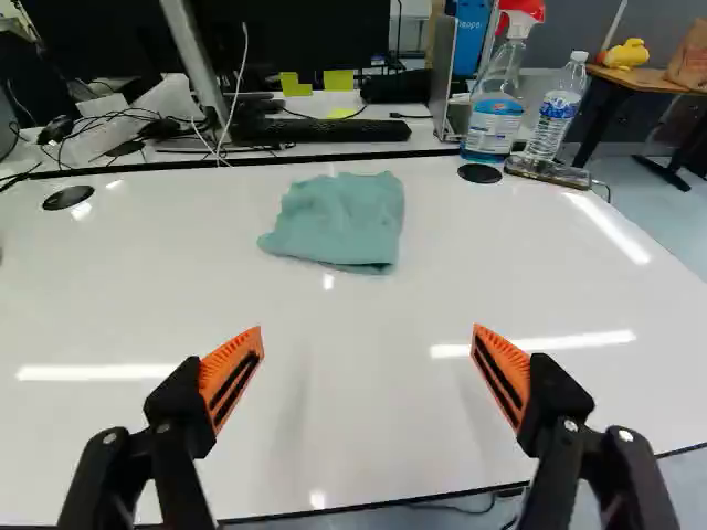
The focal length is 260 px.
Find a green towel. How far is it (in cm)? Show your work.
Position in the image: (339, 221)
Edges: (282, 209), (401, 226)
Span in pixels = sqrt((401 - 282)^2 + (226 - 209)^2) = 120 px
Real span: about 18.9 cm
Depth = focal length * real span / span in pixels = 260 * 18.9 / 120 = 41.0 cm
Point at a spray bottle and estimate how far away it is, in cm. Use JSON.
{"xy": [497, 109], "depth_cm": 51.6}
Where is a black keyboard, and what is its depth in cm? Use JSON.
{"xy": [259, 131], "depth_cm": 63.8}
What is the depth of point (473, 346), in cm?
18.0
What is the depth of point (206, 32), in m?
0.52
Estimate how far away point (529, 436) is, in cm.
11.6
